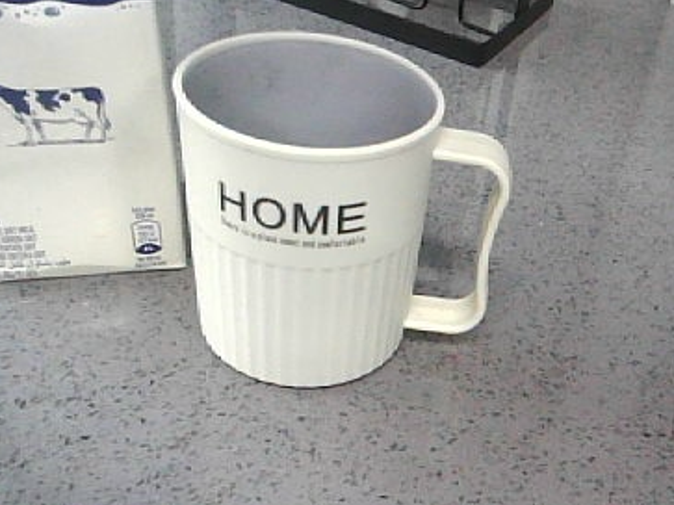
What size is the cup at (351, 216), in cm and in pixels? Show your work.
Physical size ≈ 11.6 cm
Edges: (331, 36), (369, 372)
Size in the image = √((369 - 331)² + (372 - 36)²) = 338 px
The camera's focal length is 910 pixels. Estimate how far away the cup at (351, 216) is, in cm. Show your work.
Depth = focal length · physical size / size in the image = 910 · 11.6 / 338 = 31.2 cm
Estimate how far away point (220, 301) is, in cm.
30.4
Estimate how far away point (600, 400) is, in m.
0.34
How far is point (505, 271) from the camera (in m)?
0.39
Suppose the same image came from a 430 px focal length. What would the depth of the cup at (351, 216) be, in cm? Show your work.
Depth = focal length · physical size / size in the image = 430 · 11.6 / 338 = 14.8 cm
